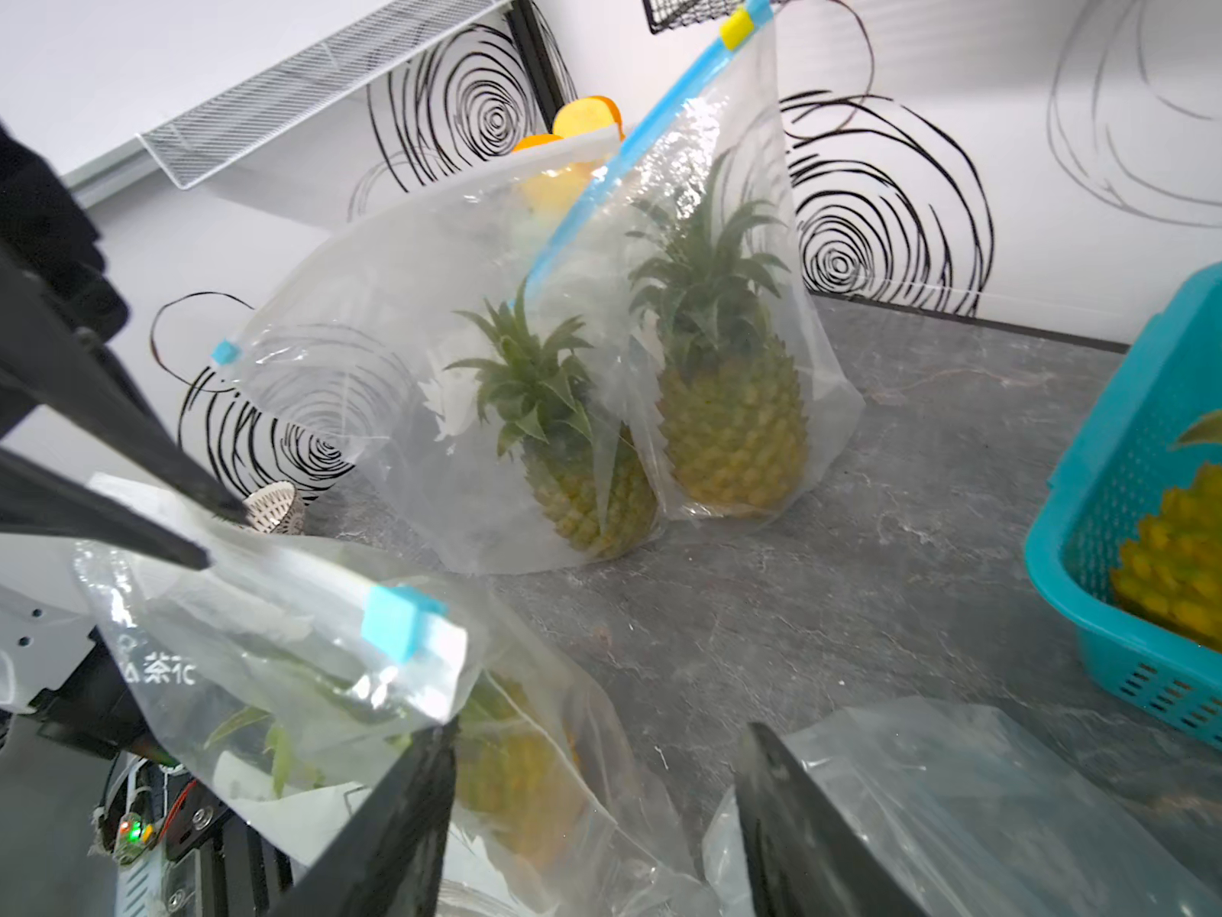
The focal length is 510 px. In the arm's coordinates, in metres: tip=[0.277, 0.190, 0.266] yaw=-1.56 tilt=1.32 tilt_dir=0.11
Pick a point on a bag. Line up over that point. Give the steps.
Bag: pixel (987, 829)
Going straight down, the gripper lands: below the image
Gap right in the image ~ 0.111 m
Gap up in the image ~ 0.039 m
Image right, in the arm's axes = (cos(yaw), sin(yaw)) = (cos(-1.56), sin(-1.56)) = (0.011, -1.000)
Image up, in the arm's axes = (-sin(yaw), cos(yaw)) = (1.000, 0.011)
Move = gap right * image right + gap up * image up = 0.111 * (0.011, -1.000) + 0.039 * (1.000, 0.011) = (0.040, -0.111) m
Target = tip + move = (0.277, 0.190) + (0.040, -0.111) = (0.317, 0.079) m
Distance to move = sqrt(0.040**2 + (-0.111)**2) = 0.118 m
Lined up to begin with (within 0.02 m)? 0.118 >= 0.02, so no
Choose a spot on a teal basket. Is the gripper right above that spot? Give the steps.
Teal basket: pixel (1181, 377)
Going straight down, the gripper lands: below the image
Gap right in the image ~ 0.281 m
Gap up in the image ~ 0.203 m
Image right, in the arm's axes = (cos(yaw), sin(yaw)) = (cos(-1.56), sin(-1.56)) = (0.011, -1.000)
Image up, in the arm's axes = (-sin(yaw), cos(yaw)) = (1.000, 0.011)
Move = gap right * image right + gap up * image up = 0.281 * (0.011, -1.000) + 0.203 * (1.000, 0.011) = (0.206, -0.279) m
Target = tip + move = (0.277, 0.190) + (0.206, -0.279) = (0.483, -0.089) m
Distance to move = sqrt(0.206**2 + (-0.279)**2) = 0.347 m
Lined up (within 0.02 m)? 0.347 >= 0.02, so no
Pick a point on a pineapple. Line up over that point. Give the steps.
Pineapple: pixel (733, 425)
Going straight down, the gripper lands: below the image
Gap right in the image ~ 0.045 m
Gap up in the image ~ 0.242 m
Image right, in the arm's axes = (cos(yaw), sin(yaw)) = (cos(-1.56), sin(-1.56)) = (0.011, -1.000)
Image up, in the arm's axes = (-sin(yaw), cos(yaw)) = (1.000, 0.011)
Move = gap right * image right + gap up * image up = 0.045 * (0.011, -1.000) + 0.242 * (1.000, 0.011) = (0.242, -0.042) m
Target = tip + move = (0.277, 0.190) + (0.242, -0.042) = (0.519, 0.148) m
Distance to move = sqrt(0.242**2 + (-0.042)**2) = 0.246 m
Lined up to begin with (within 0.02 m)? 0.246 >= 0.02, so no
